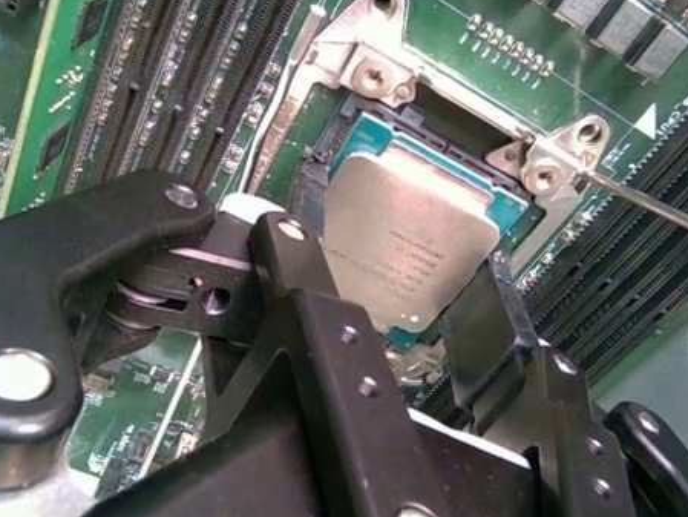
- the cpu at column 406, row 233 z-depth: 0.15 m
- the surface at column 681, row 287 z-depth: 0.16 m
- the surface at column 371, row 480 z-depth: 0.06 m
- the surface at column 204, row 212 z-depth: 0.11 m
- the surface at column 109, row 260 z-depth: 0.09 m
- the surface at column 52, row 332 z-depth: 0.07 m
